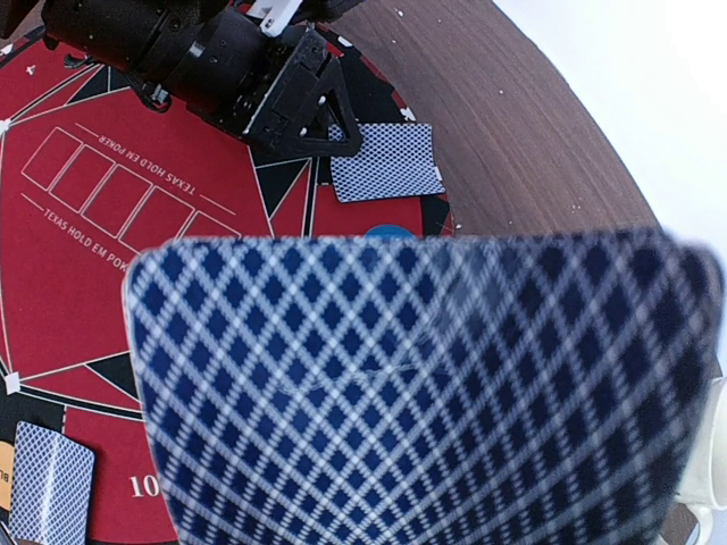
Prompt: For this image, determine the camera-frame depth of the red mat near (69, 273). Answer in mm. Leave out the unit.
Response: 200

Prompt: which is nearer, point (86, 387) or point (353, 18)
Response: point (86, 387)

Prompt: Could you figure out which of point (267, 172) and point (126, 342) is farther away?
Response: point (267, 172)

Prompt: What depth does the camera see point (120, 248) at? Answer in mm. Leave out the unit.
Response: 215

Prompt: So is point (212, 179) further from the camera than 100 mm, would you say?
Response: yes

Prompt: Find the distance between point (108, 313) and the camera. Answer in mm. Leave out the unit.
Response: 202

